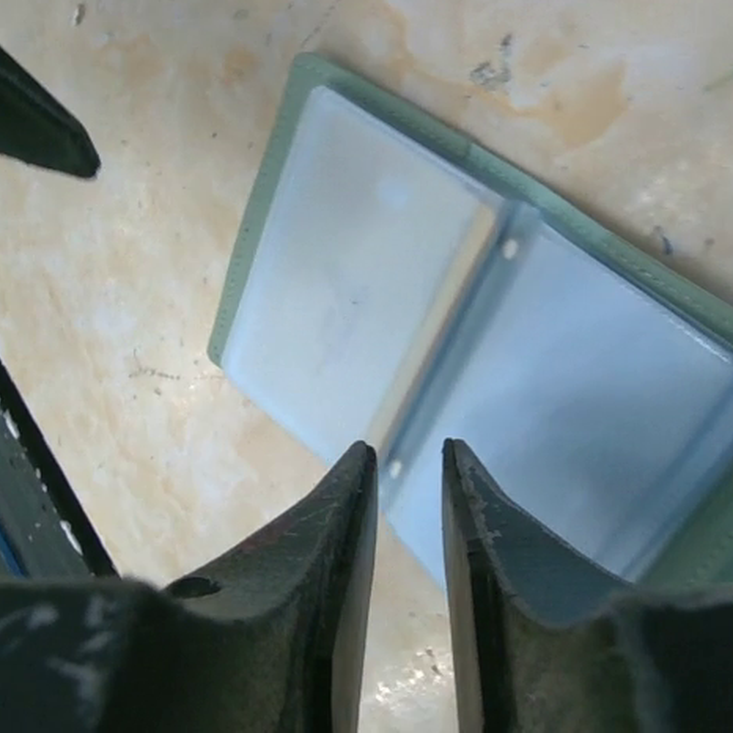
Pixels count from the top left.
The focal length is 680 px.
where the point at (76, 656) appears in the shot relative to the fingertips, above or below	Below.
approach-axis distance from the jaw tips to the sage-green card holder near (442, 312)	0.04 metres.
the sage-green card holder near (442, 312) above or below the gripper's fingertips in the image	Above.
